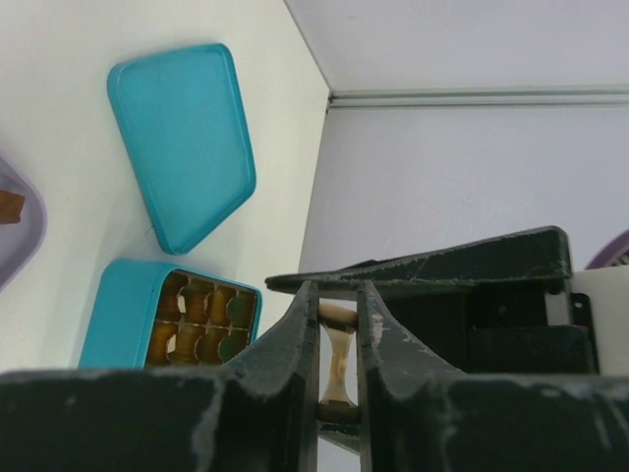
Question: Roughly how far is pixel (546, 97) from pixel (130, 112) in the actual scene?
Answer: 72.8 cm

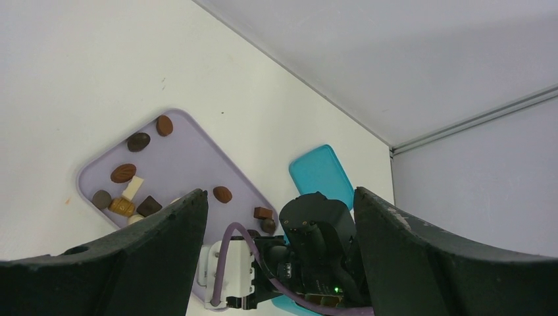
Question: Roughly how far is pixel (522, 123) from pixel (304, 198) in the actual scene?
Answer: 84.9 cm

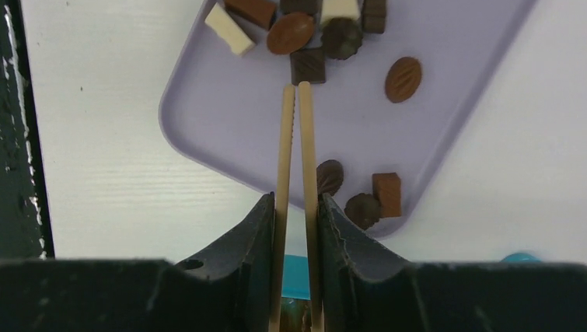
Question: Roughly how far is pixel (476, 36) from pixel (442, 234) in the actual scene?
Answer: 16.7 cm

